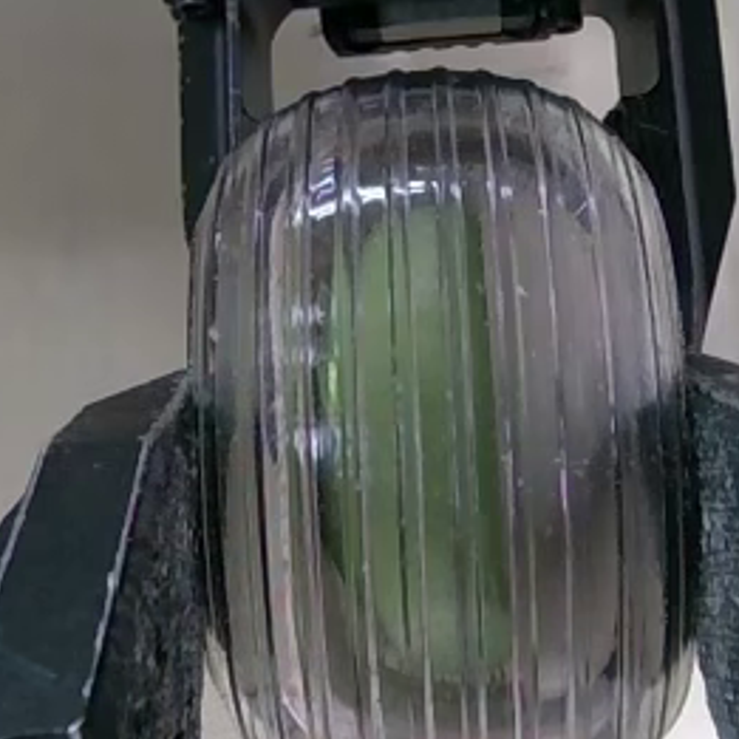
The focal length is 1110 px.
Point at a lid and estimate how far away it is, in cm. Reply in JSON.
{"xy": [431, 474], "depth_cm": 8.2}
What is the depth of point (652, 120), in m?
0.13
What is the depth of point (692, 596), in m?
0.09
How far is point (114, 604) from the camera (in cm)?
6.4
